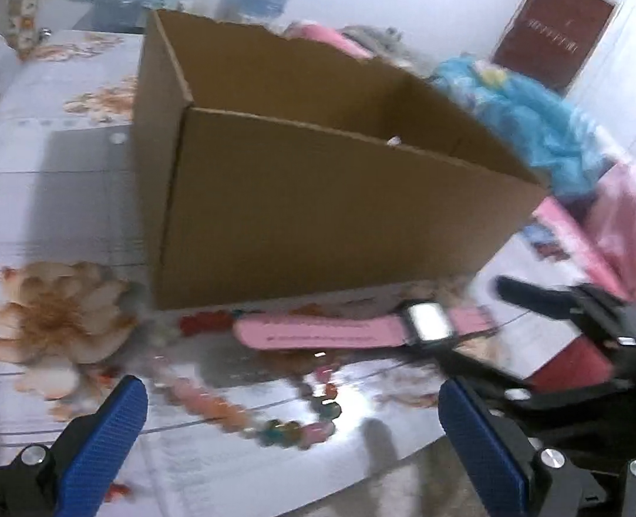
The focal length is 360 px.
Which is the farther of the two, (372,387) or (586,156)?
(586,156)

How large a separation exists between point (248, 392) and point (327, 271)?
8.1 cm

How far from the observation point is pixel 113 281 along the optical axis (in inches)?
6.53

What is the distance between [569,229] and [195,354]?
0.630 m

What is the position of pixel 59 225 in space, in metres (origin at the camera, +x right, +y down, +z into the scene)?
(-0.150, -0.022, 0.172)

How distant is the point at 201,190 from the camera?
0.127 m

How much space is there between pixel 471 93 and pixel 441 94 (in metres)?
0.490

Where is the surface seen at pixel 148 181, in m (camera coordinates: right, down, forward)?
(-0.085, -0.041, 0.168)

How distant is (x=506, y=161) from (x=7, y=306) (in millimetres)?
368

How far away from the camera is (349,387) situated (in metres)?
0.181

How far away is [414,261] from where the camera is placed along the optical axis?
0.240 m

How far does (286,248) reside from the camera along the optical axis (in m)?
0.173

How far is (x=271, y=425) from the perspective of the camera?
0.149 metres

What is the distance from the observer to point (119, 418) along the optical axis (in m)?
0.081

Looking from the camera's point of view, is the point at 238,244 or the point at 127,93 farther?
the point at 127,93

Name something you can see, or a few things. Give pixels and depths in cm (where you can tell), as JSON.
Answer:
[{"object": "floral table", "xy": [53, 215], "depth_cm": 17.5}, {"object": "bead bracelet", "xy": [282, 425]}]

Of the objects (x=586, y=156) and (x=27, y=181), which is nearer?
(x=27, y=181)

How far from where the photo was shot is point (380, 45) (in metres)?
0.812
